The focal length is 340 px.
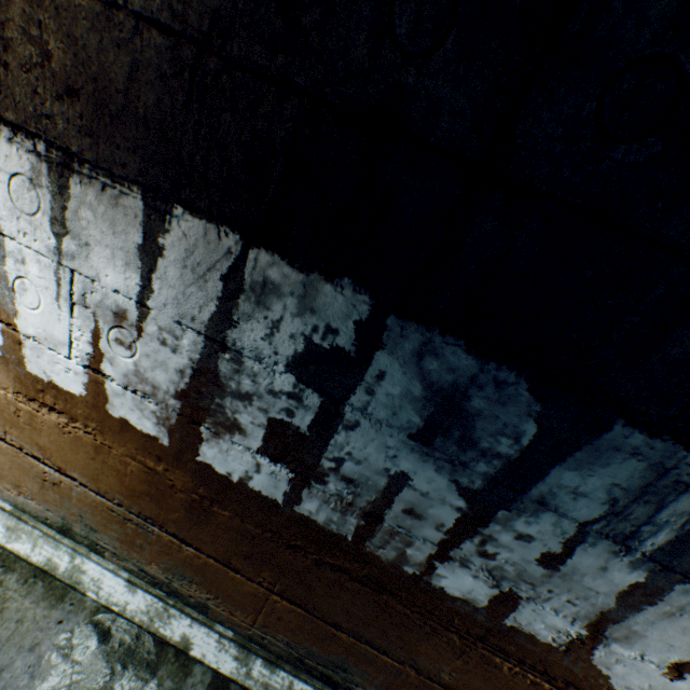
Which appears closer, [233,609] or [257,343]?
[257,343]

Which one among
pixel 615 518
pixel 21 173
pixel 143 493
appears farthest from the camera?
pixel 143 493

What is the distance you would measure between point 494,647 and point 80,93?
6.79 ft

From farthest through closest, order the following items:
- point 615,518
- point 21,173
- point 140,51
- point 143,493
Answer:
point 143,493 > point 21,173 > point 615,518 > point 140,51

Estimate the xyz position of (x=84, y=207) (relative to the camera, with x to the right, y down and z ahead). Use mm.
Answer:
(-727, -384, 963)

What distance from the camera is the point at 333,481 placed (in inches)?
43.6

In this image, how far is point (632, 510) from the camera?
0.88m

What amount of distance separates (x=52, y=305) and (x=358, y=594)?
1.47 metres

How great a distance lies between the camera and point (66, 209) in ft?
3.22

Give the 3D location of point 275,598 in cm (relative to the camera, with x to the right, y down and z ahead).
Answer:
(-29, 105, 143)

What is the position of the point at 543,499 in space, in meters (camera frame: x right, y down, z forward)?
(0.54, 0.42, 0.94)

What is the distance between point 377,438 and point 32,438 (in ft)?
4.84

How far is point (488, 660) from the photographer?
1236 millimetres

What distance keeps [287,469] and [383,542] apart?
1.33 ft

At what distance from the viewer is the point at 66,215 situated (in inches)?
38.9

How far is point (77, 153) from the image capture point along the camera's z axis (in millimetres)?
908

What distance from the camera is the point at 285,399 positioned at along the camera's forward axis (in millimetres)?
1034

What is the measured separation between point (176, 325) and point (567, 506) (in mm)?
1214

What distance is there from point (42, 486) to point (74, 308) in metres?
1.02

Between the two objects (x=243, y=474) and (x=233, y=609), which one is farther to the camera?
(x=233, y=609)

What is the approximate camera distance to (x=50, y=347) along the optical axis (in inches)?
47.7

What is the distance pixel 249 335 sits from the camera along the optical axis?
0.98m

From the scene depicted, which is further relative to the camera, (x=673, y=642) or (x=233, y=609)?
(x=233, y=609)
